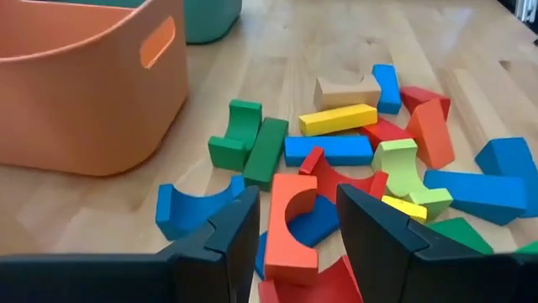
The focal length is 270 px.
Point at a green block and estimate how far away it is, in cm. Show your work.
Location: (261, 167)
Edge pixels: (253, 149), (279, 157)
Apparent size = √((279 - 253)² + (157 - 149)²) = 27 px
Real size ≈ 2.4 cm
Distance = focal length × real size / apparent size = 270 × 2.4 / 27 = 24.0 cm
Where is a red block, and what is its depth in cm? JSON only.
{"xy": [415, 95], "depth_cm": 28.4}
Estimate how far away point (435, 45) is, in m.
0.39
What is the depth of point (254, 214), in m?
0.09
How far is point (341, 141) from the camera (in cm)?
24.2
